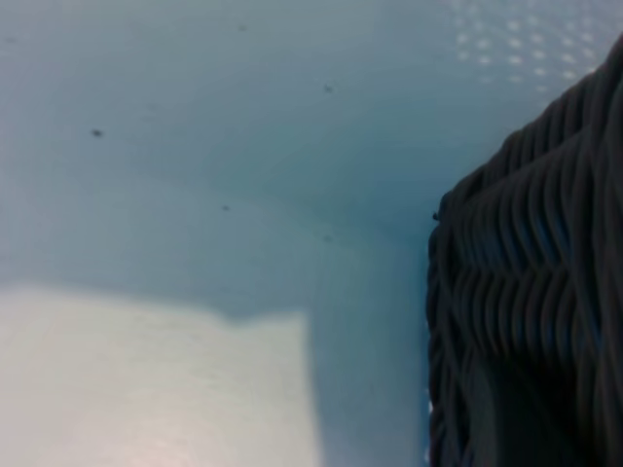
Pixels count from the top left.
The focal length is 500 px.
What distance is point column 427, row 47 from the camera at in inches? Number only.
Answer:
5.6
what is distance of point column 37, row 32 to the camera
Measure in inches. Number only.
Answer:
4.5
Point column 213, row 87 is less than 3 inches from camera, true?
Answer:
no
